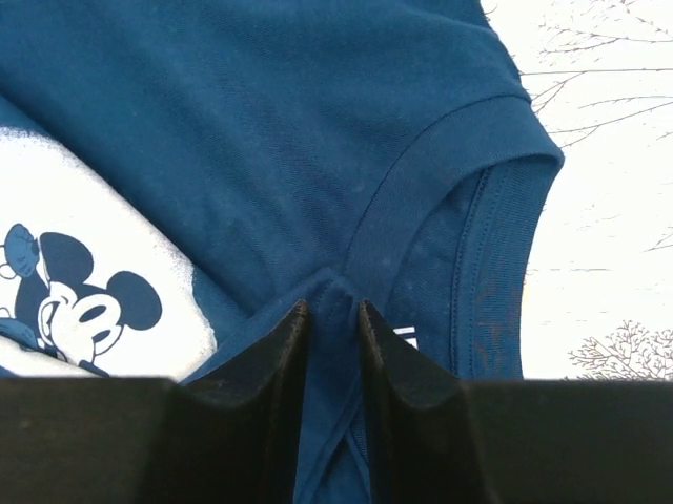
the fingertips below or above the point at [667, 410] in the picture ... above
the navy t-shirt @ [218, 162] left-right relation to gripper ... left
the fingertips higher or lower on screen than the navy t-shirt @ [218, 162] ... lower
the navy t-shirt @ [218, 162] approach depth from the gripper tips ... 5.1 cm
